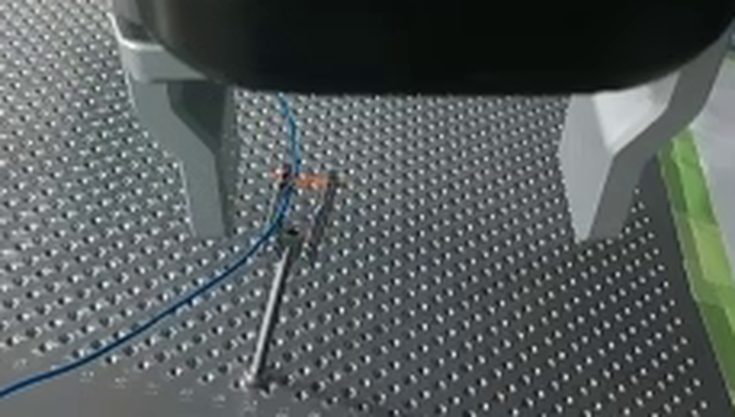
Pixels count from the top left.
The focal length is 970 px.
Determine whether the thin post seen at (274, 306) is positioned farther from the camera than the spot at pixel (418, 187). Nope
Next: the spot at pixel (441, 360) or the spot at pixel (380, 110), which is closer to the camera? spot at pixel (441, 360)
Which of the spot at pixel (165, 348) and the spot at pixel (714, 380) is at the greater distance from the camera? spot at pixel (714, 380)
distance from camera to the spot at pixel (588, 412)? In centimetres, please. 66.4
